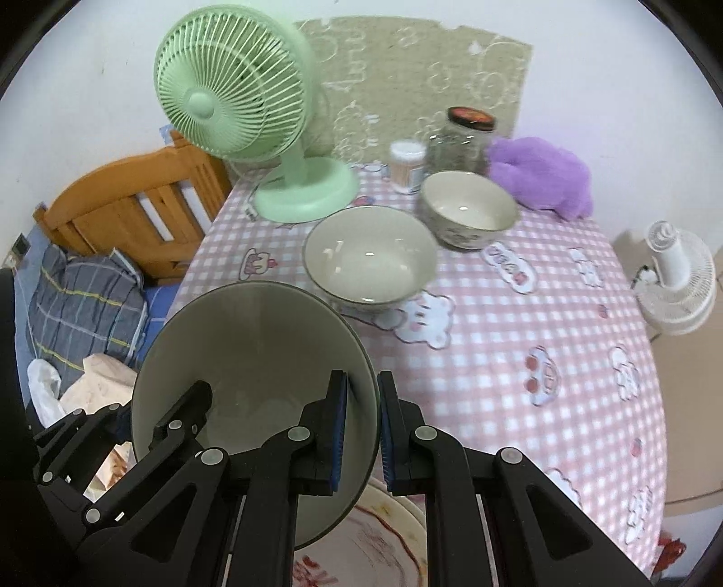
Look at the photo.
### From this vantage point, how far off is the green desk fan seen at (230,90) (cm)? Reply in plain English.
Along the camera's viewing axis, the green desk fan seen at (230,90) is 17.6 cm out.

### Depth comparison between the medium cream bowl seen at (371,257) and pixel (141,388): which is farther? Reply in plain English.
Seen from the camera, of the medium cream bowl seen at (371,257) and pixel (141,388) the further one is the medium cream bowl seen at (371,257).

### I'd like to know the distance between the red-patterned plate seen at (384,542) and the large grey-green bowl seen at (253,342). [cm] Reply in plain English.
distance from the red-patterned plate seen at (384,542) to the large grey-green bowl seen at (253,342) is roughly 16.4 cm

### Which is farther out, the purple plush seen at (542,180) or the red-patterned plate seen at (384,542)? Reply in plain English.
Between the purple plush seen at (542,180) and the red-patterned plate seen at (384,542), the greater distance from the camera belongs to the purple plush.

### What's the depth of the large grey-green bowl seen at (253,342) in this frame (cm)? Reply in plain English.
From where the picture was taken, the large grey-green bowl seen at (253,342) is about 14.3 cm away.

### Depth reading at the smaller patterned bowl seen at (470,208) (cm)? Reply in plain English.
Measured from the camera, the smaller patterned bowl seen at (470,208) is 33.8 cm away.

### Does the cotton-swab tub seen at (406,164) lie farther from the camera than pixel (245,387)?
yes

